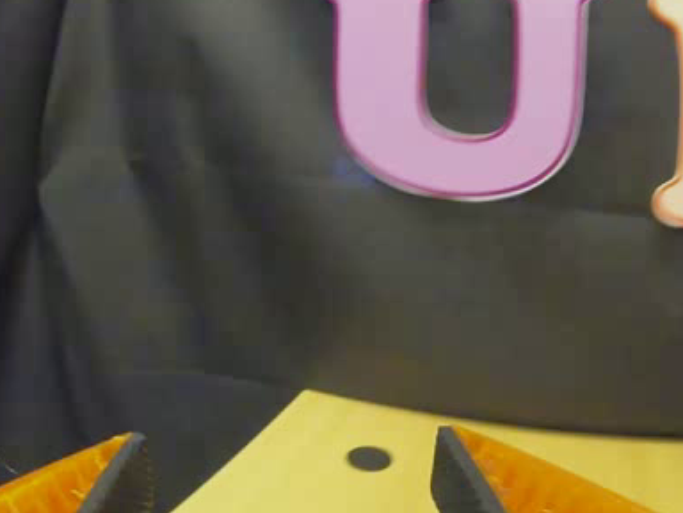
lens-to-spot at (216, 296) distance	76.2 cm
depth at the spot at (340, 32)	58.3 cm
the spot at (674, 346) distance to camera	59.6 cm
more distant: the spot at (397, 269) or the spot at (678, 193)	the spot at (397, 269)
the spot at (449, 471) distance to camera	13.3 cm
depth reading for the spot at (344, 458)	62.5 cm
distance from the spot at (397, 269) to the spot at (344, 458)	25.9 cm
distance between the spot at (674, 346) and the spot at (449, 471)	59.9 cm
